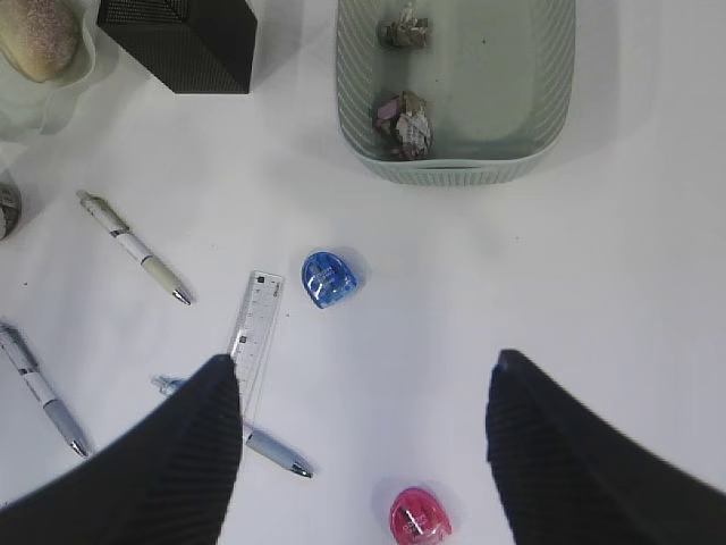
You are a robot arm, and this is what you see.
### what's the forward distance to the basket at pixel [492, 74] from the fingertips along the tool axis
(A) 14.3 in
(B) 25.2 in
A

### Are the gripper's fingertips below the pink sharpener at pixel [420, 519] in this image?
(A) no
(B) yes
A

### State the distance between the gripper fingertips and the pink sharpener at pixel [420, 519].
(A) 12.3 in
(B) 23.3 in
A

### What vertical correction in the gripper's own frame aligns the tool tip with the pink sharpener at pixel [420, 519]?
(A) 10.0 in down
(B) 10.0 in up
A

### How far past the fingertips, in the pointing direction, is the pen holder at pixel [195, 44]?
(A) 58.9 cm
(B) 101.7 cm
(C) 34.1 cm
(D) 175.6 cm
C

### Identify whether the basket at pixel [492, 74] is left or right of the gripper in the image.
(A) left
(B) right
B

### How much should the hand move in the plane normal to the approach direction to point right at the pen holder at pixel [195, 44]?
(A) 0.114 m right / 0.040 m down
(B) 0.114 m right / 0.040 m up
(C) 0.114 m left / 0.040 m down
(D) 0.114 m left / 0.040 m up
D

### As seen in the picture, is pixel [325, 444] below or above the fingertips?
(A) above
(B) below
B

